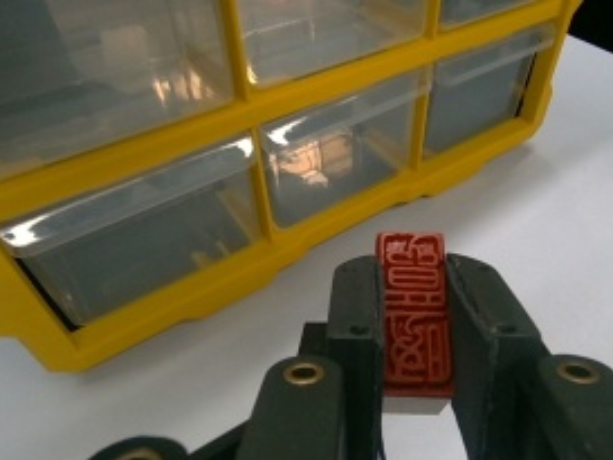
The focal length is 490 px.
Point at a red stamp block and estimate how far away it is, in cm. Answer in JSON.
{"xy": [409, 252], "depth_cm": 9.5}
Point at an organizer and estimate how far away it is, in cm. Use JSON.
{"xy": [135, 144], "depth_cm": 20.8}
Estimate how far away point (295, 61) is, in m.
0.24
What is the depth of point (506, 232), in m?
0.35
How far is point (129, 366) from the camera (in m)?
0.27
